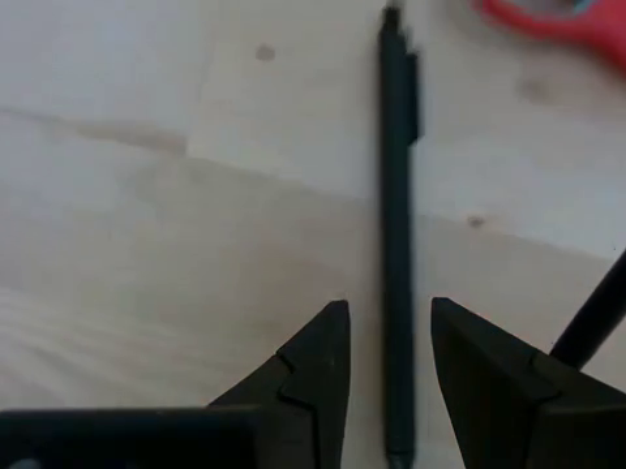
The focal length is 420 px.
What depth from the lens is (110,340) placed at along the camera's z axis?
0.397 feet

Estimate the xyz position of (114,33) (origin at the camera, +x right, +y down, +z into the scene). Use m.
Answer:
(-0.057, -0.058, 0.127)

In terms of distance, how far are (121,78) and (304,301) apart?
8.3 centimetres

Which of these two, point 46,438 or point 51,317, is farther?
point 51,317

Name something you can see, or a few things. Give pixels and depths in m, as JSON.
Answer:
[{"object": "thin black pen", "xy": [395, 235], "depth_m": 0.126}]

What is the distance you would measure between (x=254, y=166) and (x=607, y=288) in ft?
0.313

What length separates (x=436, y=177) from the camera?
131mm

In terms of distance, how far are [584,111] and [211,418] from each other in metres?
0.154

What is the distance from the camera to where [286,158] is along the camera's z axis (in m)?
0.128

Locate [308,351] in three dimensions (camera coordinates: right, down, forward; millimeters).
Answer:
(-1, 21, 75)

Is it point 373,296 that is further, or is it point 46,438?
point 373,296

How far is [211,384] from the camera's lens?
12.2 centimetres

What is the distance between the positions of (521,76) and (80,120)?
137 millimetres

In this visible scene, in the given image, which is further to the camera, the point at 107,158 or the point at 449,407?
the point at 107,158

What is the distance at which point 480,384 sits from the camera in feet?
0.238

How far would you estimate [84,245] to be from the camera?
0.401 ft

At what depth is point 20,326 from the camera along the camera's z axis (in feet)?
0.393

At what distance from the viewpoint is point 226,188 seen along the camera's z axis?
0.414 feet
